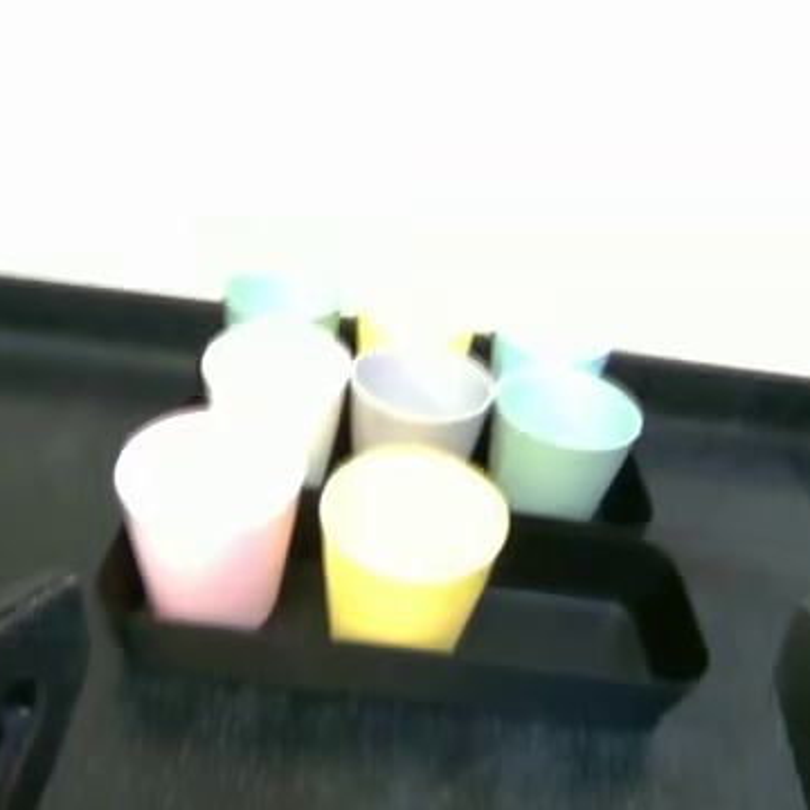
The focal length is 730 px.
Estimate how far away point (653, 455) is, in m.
0.495
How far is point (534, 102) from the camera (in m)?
0.432
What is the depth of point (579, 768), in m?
0.305
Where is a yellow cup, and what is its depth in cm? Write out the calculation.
Pixel: (412, 547)
Edges: (400, 646), (422, 445)
Apparent size = √((422 - 400)² + (646 - 445)²) = 202 px
Physical size ≈ 8.6 cm
Distance from the camera = focal length × physical size / apparent size = 730 × 8.6 / 202 = 31.1 cm
